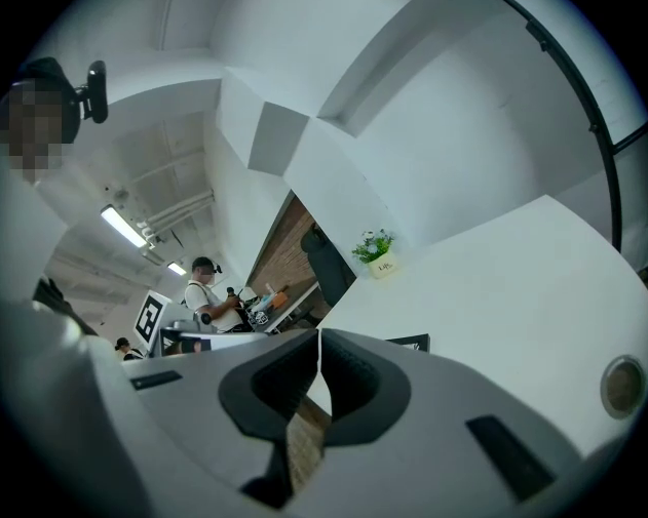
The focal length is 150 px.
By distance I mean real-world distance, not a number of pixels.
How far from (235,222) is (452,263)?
247.2cm

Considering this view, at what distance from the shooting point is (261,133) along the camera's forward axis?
0.57 metres

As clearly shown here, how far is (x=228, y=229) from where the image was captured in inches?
101.16

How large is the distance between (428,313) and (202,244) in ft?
17.27

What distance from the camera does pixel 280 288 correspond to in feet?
9.29

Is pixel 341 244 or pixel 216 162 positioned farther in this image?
pixel 216 162

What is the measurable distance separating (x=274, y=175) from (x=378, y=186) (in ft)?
2.55

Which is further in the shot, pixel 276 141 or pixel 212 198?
pixel 212 198

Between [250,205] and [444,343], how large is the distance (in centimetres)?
178.8

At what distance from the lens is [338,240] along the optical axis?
86.2 cm

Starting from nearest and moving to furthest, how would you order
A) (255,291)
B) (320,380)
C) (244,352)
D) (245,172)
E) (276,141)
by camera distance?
(244,352), (320,380), (276,141), (245,172), (255,291)

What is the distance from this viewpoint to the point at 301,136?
24.18 inches

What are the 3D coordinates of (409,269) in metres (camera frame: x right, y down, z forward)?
(0.296, 0.037, 0.501)

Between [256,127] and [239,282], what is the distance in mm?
4950

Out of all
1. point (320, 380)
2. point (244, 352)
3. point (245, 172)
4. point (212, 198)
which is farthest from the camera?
point (212, 198)

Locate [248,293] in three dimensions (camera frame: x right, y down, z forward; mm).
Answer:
(-2354, 1091, 4487)

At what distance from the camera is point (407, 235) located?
59.8cm

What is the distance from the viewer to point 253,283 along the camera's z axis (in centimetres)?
412.9

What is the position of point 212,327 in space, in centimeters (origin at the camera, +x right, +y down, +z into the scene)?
(-16.9, 10.5, 19.5)

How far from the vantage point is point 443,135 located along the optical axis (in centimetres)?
40.6

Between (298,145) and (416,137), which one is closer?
(416,137)

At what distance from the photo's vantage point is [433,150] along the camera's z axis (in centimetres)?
46.1

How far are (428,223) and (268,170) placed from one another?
903 millimetres
